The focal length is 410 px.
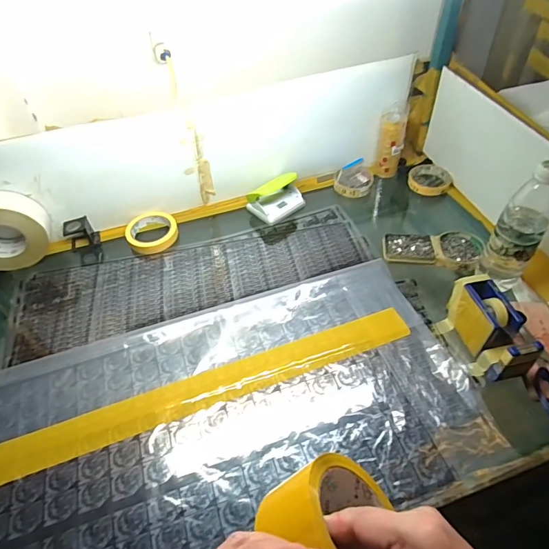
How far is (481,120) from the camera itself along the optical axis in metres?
0.760

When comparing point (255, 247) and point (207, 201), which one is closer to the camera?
point (255, 247)

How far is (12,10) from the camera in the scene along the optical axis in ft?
2.343

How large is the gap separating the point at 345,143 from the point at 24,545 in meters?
0.851

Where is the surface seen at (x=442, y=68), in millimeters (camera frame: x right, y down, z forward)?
(335, -412, 813)

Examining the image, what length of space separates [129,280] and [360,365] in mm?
428

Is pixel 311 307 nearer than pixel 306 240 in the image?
Yes

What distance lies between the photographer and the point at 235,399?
1.914 ft

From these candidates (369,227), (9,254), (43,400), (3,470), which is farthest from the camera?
(369,227)

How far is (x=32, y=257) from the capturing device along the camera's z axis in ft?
2.459

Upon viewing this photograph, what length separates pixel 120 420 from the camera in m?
0.567

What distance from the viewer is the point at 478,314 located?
0.586 metres

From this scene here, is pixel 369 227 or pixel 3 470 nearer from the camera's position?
pixel 3 470

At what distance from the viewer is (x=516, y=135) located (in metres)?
0.690

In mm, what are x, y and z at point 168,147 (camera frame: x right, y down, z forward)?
(-198, -238, 757)

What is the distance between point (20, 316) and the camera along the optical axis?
69.8cm

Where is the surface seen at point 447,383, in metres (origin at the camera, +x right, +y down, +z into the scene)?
(0.240, 0.151, 0.585)

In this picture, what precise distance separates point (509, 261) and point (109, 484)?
25.29 inches

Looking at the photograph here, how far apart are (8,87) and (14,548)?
75.6 cm

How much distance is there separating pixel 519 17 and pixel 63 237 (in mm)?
1027

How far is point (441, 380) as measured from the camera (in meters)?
0.590

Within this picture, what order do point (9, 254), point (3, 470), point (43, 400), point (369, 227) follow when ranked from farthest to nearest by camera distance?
point (369, 227) → point (9, 254) → point (43, 400) → point (3, 470)

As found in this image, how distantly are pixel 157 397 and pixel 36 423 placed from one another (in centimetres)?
16.9
